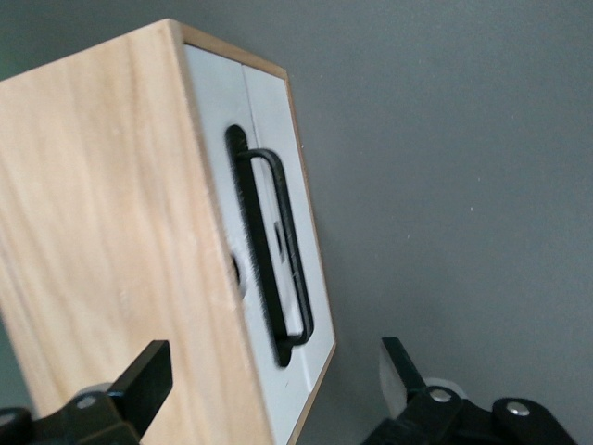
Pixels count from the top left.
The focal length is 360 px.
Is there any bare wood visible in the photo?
Yes, there is.
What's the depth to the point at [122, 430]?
around 8.7 cm
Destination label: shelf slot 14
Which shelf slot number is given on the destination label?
Slot 14
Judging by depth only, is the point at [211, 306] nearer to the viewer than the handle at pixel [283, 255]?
yes
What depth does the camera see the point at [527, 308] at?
around 39.3 cm
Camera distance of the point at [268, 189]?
around 28.6 cm
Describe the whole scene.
A box-like cabinet with pale wooden sides and a white front stands at a tilt in the view, with a black handle on its front. The background is plain dark grey. Two black gripper fingers reach in from the bottom corners.
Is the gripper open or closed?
The gripper is open, with a wide gap between its two fingers.
